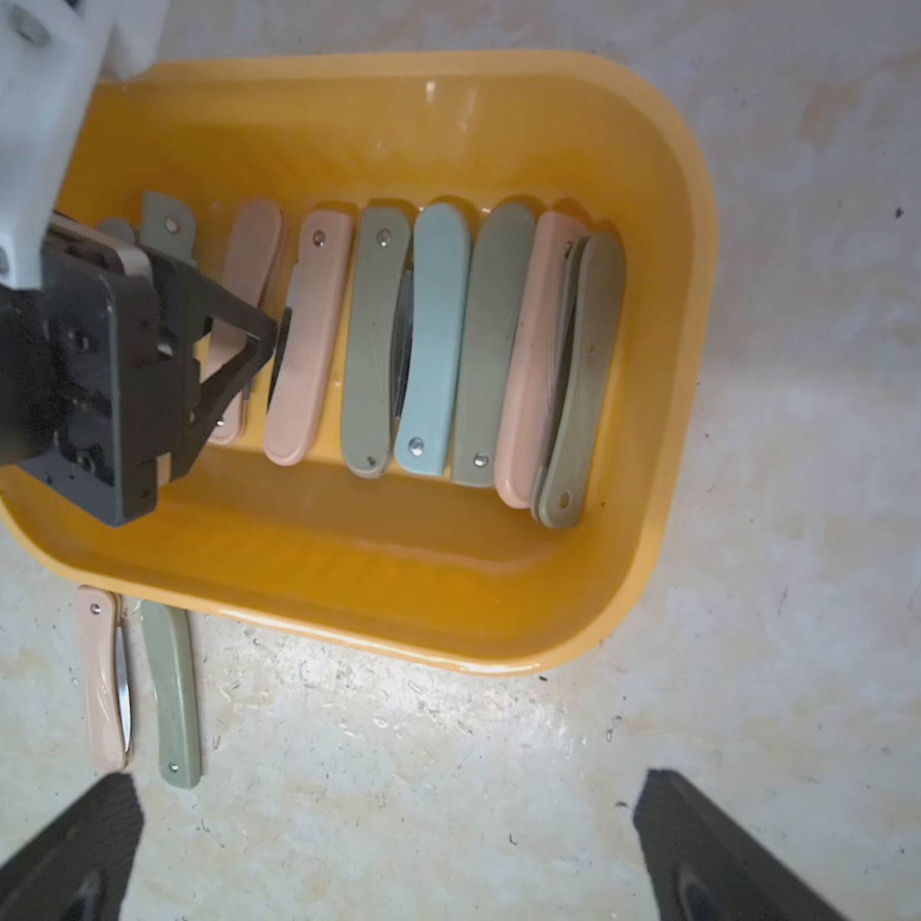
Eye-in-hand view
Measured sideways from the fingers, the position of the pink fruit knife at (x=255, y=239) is 0.06 meters left.
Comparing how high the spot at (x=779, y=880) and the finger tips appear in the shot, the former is lower.
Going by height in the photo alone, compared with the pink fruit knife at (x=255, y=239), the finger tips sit lower.
